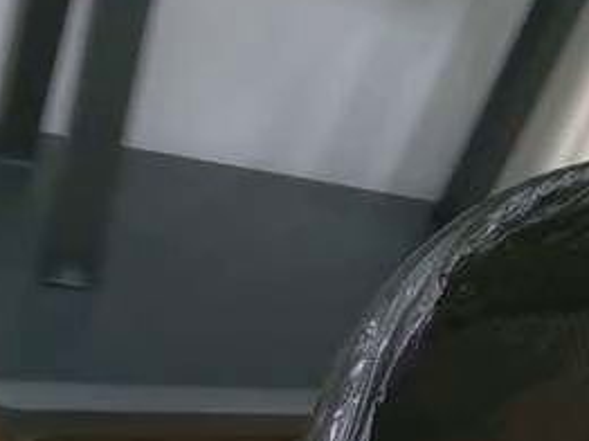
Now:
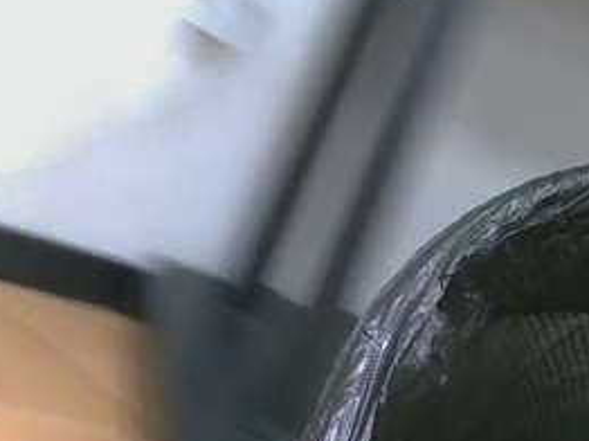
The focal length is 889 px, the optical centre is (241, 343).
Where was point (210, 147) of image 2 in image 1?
out of view
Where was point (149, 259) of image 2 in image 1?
out of view
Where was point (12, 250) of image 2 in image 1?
out of view
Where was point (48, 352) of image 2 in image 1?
out of view
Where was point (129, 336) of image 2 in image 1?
out of view
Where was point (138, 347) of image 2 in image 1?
out of view
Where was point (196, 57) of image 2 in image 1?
out of view
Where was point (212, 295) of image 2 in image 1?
out of view
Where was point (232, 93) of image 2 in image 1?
out of view
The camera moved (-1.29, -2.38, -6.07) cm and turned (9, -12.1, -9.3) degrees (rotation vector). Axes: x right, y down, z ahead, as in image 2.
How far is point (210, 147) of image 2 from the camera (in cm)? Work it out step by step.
Same point in image 1: out of view, so can't triangulate
Depth ≈ 90.5 cm
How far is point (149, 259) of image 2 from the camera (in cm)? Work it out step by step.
Same point in image 1: out of view, so can't triangulate
Depth ≈ 94.7 cm
